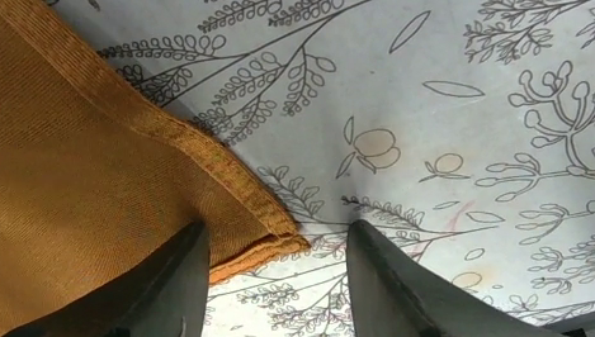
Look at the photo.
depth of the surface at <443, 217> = 15.0 cm
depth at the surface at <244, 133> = 12.5 cm
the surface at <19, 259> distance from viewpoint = 14.5 cm
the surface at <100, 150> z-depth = 12.4 cm
